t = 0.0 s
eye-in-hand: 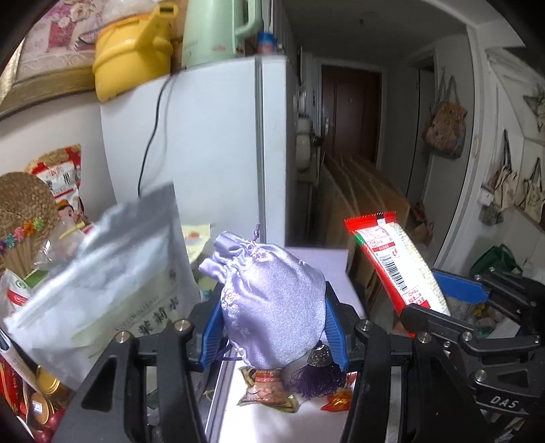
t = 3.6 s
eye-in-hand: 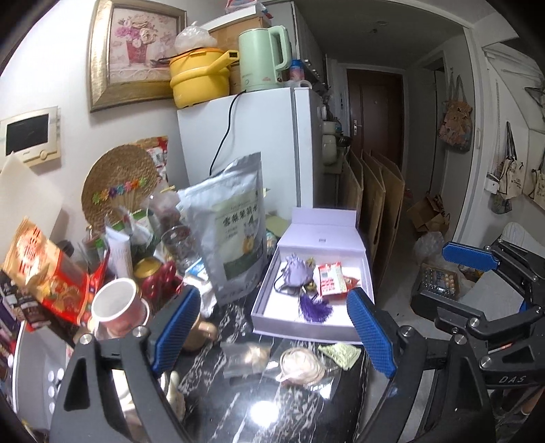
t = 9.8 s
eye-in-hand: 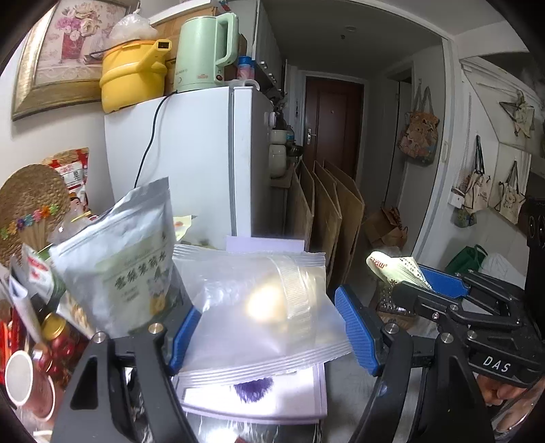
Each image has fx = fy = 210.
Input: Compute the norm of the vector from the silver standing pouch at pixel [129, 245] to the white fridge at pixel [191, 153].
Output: about 34.0 centimetres
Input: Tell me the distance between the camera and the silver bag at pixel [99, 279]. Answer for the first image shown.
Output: about 11.3 centimetres
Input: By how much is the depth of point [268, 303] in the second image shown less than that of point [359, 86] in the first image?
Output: 193.6 centimetres
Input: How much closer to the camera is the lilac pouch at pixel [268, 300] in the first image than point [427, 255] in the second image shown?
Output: 122.2 centimetres
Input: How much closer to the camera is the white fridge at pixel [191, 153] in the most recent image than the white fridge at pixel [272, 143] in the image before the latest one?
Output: 14.1 centimetres
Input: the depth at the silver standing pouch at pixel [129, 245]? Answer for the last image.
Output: about 22.4 centimetres
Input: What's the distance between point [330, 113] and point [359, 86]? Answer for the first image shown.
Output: about 65.7 centimetres
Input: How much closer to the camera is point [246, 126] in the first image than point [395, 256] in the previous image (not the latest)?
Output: 125.4 centimetres
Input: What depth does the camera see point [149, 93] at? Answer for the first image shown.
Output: about 32.7 centimetres
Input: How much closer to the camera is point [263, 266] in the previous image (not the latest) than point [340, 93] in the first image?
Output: 198.4 centimetres
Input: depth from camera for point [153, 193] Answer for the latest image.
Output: about 25.1 centimetres
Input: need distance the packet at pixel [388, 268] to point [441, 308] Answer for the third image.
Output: about 4.9 centimetres
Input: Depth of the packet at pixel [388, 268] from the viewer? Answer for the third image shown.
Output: about 12.8 centimetres
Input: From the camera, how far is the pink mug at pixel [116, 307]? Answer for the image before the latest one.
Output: about 25.0 centimetres
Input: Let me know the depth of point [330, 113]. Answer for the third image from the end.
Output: about 270.4 centimetres
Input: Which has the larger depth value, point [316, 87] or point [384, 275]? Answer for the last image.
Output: point [316, 87]
